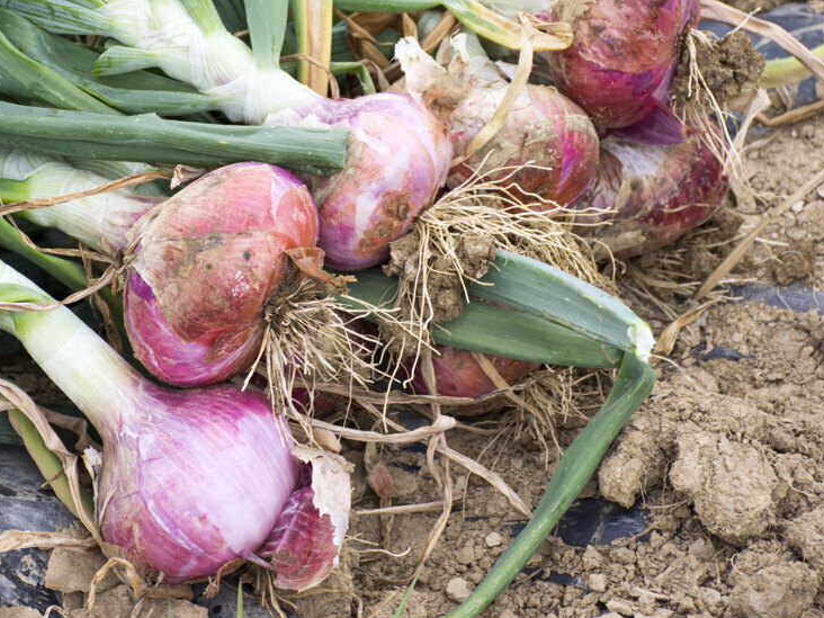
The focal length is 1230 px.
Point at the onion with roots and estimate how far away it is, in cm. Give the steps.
Position in the image: (218, 489)
Edges: (110, 456), (346, 529)
Size in the image = √((346 − 110)² + (529 − 456)²) = 247 px
Physical size ≈ 9.0 cm
Depth = focal length × physical size / size in the image = 1230 × 9.0 / 247 = 44.8 cm
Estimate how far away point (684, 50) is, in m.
0.530
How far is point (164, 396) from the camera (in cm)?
46.8
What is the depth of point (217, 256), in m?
0.435
